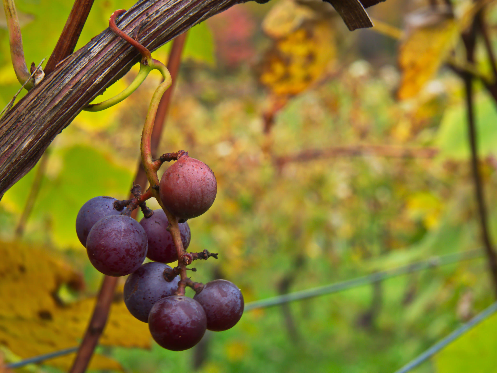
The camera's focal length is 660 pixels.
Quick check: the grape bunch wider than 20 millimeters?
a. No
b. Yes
b. Yes
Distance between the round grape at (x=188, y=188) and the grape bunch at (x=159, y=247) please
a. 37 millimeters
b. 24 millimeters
b. 24 millimeters
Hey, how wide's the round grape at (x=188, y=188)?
16 millimeters
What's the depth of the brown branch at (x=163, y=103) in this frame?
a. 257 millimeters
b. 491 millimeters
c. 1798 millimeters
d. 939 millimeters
a. 257 millimeters
